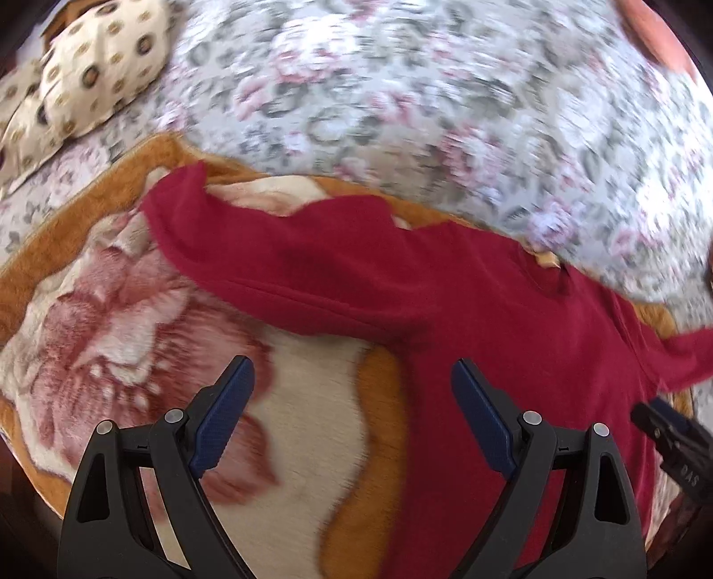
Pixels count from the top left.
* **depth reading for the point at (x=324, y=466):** 141 mm.
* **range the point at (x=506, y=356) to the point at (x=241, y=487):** 210 mm.
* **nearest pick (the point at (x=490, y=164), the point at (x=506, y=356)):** The point at (x=506, y=356).
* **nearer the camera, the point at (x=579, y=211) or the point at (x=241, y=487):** The point at (x=241, y=487).
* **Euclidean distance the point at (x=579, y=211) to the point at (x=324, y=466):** 428 mm.
